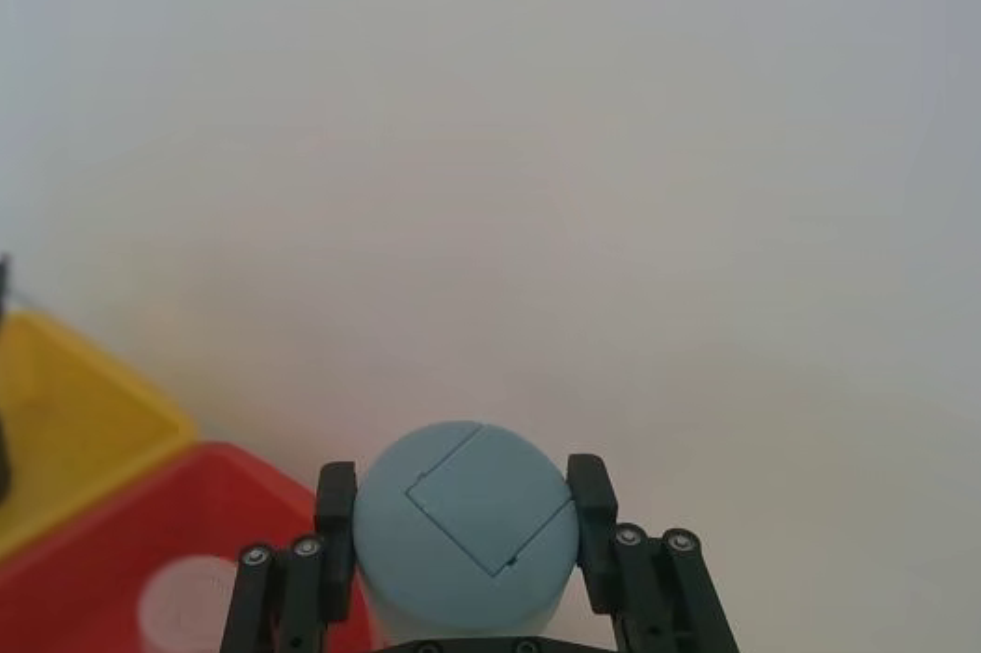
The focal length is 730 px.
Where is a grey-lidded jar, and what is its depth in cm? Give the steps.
Location: (460, 518)
Edge pixels: (354, 531), (577, 525)
Size in pixels = √((577 − 354)² + (531 − 525)²) = 223 px
Actual size ≈ 4.6 cm
Depth = focal length × actual size ÷ size in pixels = 730 × 4.6 ÷ 223 = 15.1 cm
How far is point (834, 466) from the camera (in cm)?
28.0
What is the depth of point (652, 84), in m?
0.276
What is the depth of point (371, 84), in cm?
35.4
